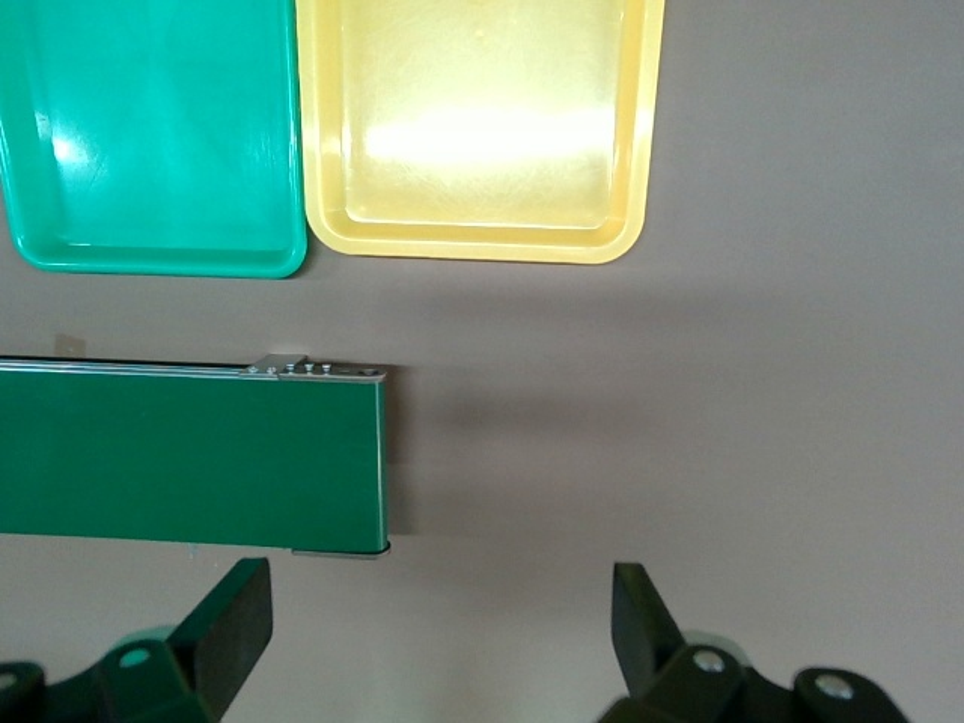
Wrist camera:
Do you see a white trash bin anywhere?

No.

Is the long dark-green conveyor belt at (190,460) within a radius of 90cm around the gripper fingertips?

Yes.

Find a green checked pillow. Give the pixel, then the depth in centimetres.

Green checked pillow not found.

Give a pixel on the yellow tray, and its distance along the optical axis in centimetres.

(482,121), 45.8cm

